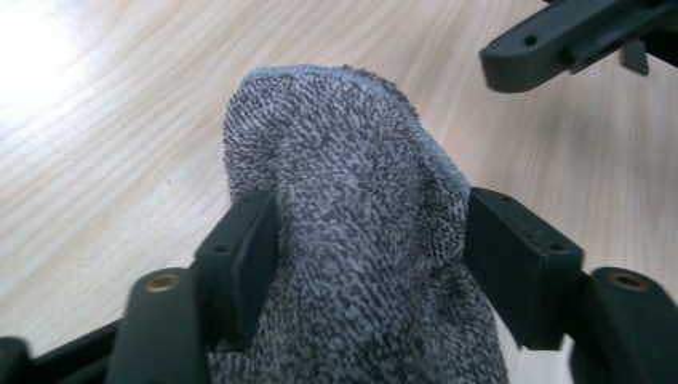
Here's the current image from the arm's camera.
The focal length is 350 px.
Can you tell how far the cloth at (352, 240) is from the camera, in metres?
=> Around 0.07 m.
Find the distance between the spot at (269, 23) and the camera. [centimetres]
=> 20 cm from the camera.
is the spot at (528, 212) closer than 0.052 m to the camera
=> no
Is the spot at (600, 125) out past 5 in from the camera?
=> yes
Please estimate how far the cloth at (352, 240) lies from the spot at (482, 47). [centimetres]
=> Estimated: 22 cm.
